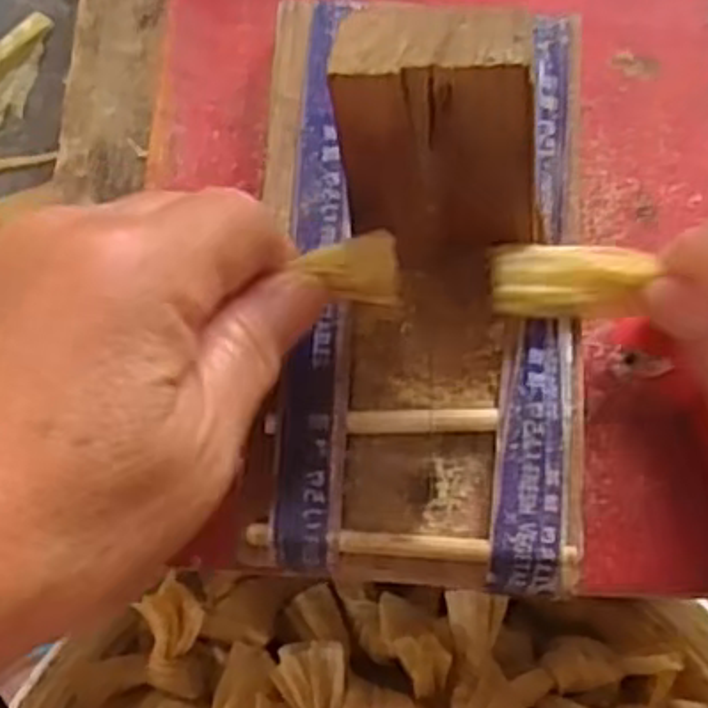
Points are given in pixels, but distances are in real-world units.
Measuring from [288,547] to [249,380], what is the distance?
53 millimetres

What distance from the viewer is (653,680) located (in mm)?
361

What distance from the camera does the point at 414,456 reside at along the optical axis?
26.0 cm

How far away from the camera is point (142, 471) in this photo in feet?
0.623

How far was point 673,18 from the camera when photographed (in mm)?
311

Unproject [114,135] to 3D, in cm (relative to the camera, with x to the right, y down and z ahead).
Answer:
(-7.5, -6.8, 32.0)

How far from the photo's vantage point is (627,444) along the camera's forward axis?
0.906 ft

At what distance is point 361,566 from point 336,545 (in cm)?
1.0

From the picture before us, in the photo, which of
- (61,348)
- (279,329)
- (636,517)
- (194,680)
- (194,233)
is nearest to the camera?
(61,348)

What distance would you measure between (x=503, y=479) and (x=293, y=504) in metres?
0.053

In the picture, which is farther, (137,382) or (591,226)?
(591,226)

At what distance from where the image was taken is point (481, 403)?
0.855 feet

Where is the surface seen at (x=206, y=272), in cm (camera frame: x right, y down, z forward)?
(-3.0, -1.7, 20.9)

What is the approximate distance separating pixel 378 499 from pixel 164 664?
129 millimetres

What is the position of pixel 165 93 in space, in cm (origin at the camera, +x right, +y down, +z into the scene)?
(-5.7, -7.9, 31.0)

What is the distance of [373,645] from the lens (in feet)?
1.103

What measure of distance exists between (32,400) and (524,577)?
0.128m

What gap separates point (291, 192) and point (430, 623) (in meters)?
0.148

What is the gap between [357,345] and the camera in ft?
0.870

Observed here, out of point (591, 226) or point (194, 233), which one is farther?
point (591, 226)

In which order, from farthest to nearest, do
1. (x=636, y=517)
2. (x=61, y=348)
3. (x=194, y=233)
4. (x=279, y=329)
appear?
1. (x=636, y=517)
2. (x=279, y=329)
3. (x=194, y=233)
4. (x=61, y=348)

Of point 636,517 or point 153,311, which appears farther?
point 636,517

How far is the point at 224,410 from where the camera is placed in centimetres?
20.9
